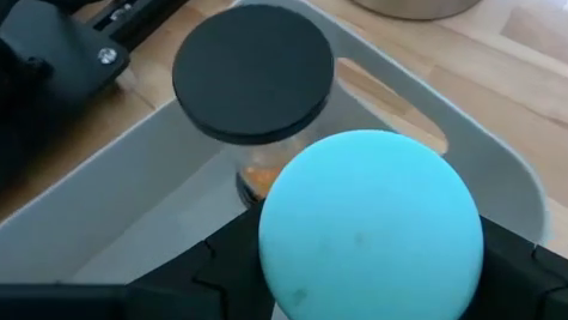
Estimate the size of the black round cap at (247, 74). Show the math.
True span: about 4.6 cm
Edges: (173, 74), (333, 74)
Span in pixels = 333 - 173 = 160 px
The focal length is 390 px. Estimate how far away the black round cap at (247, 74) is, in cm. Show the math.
Distance from the camera = focal length * true span / span in pixels = 390 * 4.6 / 160 = 11.2 cm
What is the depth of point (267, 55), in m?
0.115
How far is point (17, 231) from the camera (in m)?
0.142
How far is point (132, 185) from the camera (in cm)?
17.3
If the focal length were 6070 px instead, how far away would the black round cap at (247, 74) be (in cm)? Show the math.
Distance from the camera = focal length * true span / span in pixels = 6070 * 4.6 / 160 = 174.5 cm
